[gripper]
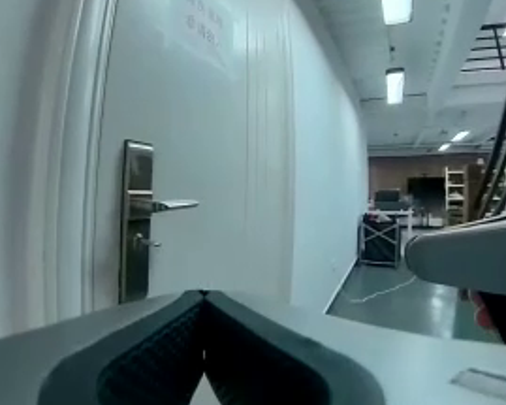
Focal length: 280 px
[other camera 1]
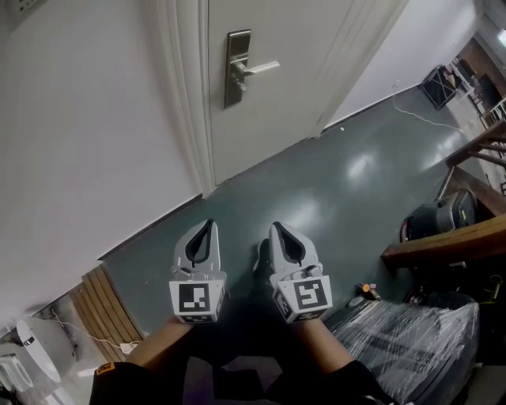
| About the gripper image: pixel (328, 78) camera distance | 2.13 metres |
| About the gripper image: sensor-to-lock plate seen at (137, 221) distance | 0.52 metres |
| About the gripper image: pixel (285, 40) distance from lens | 1.22 metres |
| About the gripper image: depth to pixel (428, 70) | 3.13 metres |
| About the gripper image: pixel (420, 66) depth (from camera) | 3.06 metres |
